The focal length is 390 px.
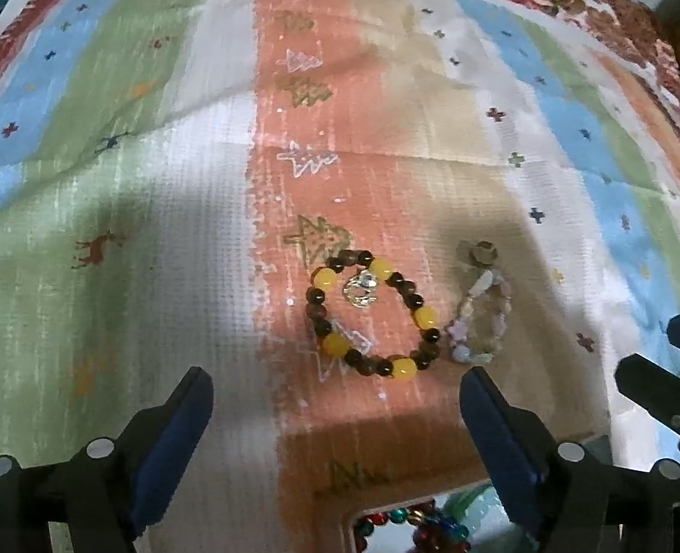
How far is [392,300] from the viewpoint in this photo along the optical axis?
0.759 feet

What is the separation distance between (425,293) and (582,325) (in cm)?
13.8

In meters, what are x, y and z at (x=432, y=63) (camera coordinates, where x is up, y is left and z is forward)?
(0.236, -0.103, 0.373)

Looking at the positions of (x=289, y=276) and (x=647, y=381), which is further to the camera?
(x=289, y=276)

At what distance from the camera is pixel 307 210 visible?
0.249 m

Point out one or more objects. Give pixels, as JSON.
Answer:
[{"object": "yellow-and-brown bead bracelet", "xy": [370, 313]}, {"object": "pastel bead bracelet", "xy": [479, 322]}, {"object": "small brownish ring", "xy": [484, 252]}]

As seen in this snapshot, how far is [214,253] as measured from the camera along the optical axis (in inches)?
8.65

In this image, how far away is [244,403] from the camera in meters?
0.184

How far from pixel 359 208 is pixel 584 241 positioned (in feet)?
0.675

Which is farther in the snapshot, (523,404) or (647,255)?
(647,255)

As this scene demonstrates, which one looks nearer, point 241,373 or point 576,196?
point 241,373

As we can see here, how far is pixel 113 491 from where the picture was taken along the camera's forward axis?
2.35 inches

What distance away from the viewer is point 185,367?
18.6cm

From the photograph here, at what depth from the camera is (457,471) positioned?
0.181 m

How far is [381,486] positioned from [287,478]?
5.0cm

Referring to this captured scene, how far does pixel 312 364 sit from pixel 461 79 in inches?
13.48

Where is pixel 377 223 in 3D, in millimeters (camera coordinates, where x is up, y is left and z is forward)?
(35, -25, 254)

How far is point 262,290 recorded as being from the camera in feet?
0.708
